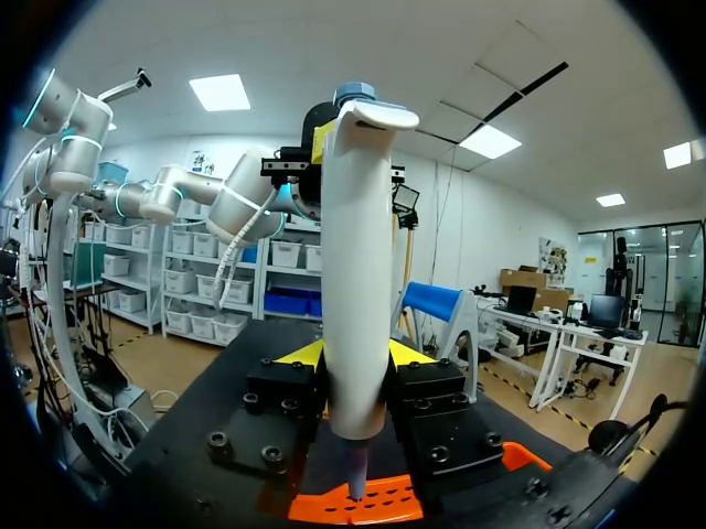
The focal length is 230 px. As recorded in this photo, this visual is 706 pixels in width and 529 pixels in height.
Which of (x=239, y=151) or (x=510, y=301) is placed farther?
(x=239, y=151)

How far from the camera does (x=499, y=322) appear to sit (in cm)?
290.6

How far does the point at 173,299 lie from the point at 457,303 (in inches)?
117.55

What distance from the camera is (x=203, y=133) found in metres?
2.379

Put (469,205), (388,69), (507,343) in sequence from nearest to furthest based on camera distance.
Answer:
(388,69), (507,343), (469,205)

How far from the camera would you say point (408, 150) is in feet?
9.305

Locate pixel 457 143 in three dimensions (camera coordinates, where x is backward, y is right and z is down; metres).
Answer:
(-2.415, 1.213, -1.398)

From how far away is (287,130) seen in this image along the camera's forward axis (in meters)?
2.522

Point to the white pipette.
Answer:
[359,277]

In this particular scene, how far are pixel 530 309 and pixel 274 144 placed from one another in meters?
3.450

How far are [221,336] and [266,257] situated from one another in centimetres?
94.2

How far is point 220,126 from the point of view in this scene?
7.396ft

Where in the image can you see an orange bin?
(364, 508)

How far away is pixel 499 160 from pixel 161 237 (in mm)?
4419

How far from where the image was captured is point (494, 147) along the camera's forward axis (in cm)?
224.0

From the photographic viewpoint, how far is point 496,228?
320.5 cm

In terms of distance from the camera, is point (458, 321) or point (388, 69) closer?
point (458, 321)

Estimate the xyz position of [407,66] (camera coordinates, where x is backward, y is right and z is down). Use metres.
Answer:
(-1.350, 0.393, -1.519)

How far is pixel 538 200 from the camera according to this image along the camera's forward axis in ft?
11.370
